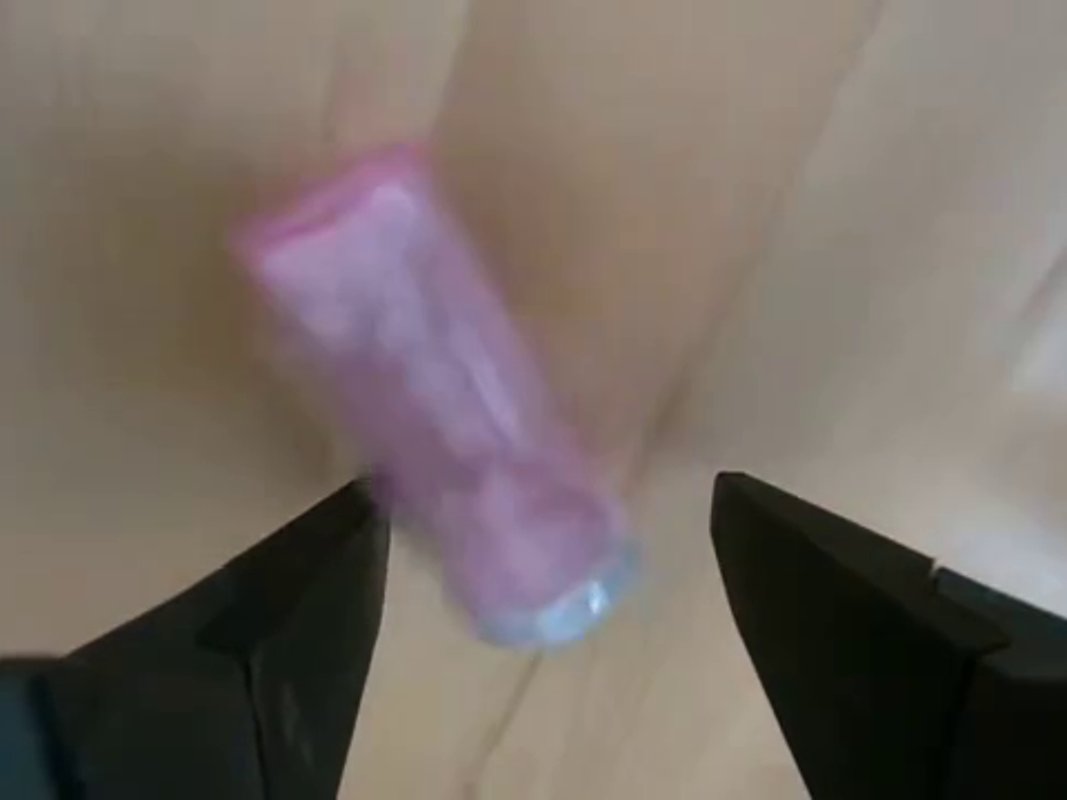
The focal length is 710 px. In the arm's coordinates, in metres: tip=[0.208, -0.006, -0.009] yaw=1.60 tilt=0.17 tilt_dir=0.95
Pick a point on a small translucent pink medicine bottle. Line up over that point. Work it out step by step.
Small translucent pink medicine bottle: pixel (436, 476)
Where the gripper would land: (535, 489)
Offset right in the image ~ -0.017 m
Offset up in the image ~ 0.012 m
Image right, in the arm's axes = (cos(yaw), sin(yaw)) = (cos(1.60), sin(1.60)) = (-0.029, 1.000)
Image up, in the arm's axes = (-sin(yaw), cos(yaw)) = (-1.000, -0.029)
Move = offset right * image right + offset up * image up = -0.017 * (-0.029, 1.000) + 0.012 * (-1.000, -0.029) = (-0.012, -0.017) m
Goal = tip + move = (0.208, -0.006) + (-0.012, -0.017) = (0.196, -0.023) m
Distance to move = sqrt((-0.012)**2 + (-0.017)**2) = 0.021 m
Lined up before the move (within 0.02 m)? 0.021 >= 0.02, so no
